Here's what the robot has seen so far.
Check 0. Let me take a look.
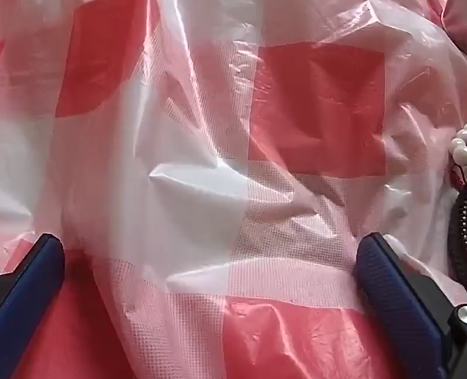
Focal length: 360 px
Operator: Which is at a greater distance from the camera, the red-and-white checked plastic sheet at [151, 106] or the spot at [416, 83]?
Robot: spot at [416, 83]
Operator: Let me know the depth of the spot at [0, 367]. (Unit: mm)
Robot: 64
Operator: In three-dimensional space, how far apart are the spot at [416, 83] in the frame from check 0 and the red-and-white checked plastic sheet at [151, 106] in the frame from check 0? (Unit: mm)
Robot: 110
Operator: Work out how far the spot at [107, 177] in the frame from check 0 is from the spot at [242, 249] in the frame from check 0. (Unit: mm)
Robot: 46
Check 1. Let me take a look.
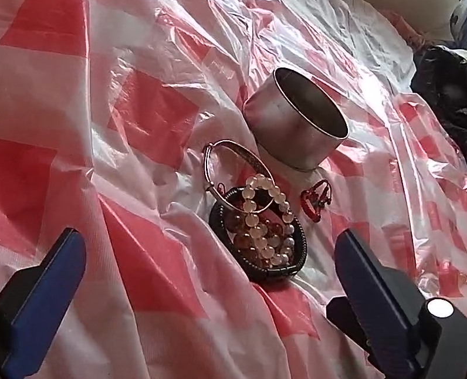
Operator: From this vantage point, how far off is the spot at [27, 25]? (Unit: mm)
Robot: 167
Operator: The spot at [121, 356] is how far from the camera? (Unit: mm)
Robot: 128
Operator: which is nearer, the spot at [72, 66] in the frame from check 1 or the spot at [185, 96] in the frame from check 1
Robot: spot at [72, 66] in the frame from check 1
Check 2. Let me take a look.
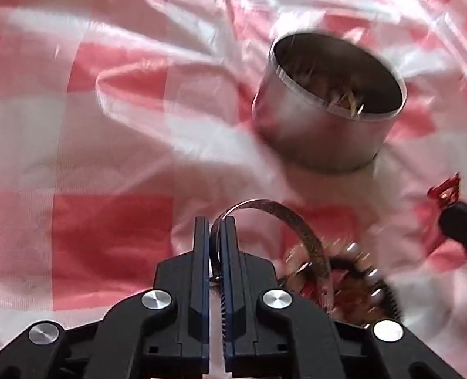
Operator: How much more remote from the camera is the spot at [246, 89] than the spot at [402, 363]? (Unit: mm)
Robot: 189
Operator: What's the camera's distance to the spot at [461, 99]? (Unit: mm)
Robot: 277
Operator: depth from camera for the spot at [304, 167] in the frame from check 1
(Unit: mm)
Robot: 339
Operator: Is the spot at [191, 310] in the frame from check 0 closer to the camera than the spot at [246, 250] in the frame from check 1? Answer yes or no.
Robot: yes
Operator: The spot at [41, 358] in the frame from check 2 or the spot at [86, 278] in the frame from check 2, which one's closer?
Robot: spot at [41, 358] in the frame from check 2
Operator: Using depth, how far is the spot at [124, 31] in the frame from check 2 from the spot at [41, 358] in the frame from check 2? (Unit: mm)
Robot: 213
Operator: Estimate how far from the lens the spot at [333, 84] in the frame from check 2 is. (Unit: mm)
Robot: 262
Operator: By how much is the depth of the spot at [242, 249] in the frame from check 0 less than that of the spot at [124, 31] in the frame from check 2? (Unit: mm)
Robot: 109
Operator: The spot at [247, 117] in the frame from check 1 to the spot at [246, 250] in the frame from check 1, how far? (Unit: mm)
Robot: 158
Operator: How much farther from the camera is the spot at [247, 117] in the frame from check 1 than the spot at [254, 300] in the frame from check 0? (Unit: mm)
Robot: 242
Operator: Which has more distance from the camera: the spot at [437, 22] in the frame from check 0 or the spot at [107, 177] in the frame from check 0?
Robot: spot at [437, 22] in the frame from check 0
